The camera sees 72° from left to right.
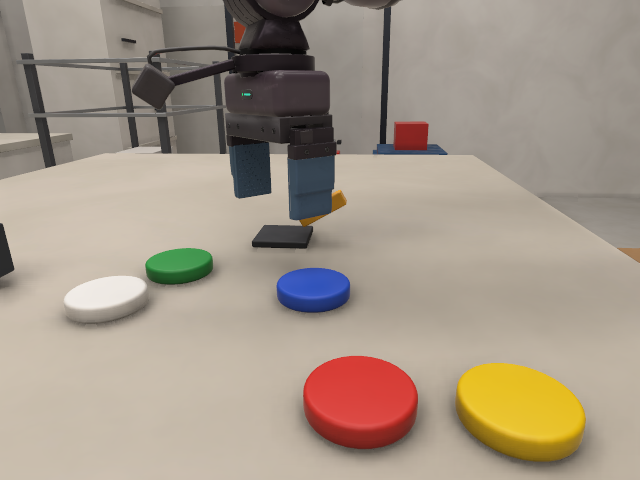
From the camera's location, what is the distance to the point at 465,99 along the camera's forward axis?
3.750 metres

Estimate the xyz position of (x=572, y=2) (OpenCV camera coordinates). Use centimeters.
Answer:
(197.9, -186.2, 343.9)

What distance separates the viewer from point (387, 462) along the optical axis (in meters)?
0.201

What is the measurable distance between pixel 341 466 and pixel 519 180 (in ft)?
13.698

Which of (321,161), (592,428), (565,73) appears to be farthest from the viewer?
(565,73)

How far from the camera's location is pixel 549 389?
226 mm

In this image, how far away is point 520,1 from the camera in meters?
3.473

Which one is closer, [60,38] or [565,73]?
[60,38]

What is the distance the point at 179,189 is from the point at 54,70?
271.3 centimetres

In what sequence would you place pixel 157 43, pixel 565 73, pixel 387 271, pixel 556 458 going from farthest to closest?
pixel 565 73, pixel 157 43, pixel 387 271, pixel 556 458

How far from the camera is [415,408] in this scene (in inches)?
8.55

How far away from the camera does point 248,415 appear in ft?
0.756

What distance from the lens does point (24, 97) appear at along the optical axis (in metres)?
4.141

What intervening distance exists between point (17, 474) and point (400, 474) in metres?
0.171

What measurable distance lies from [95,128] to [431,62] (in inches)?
104.46

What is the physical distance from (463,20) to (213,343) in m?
3.947

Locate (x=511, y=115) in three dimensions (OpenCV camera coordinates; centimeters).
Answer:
(163.9, -106.5, 375.4)

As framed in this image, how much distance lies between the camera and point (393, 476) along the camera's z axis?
0.635 feet

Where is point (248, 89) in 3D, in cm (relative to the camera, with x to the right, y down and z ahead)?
(-5.8, -12.3, 35.8)

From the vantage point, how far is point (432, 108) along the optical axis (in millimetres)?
3801

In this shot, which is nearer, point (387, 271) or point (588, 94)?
point (387, 271)

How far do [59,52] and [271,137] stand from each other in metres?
3.106

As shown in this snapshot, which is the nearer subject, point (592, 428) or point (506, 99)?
point (592, 428)
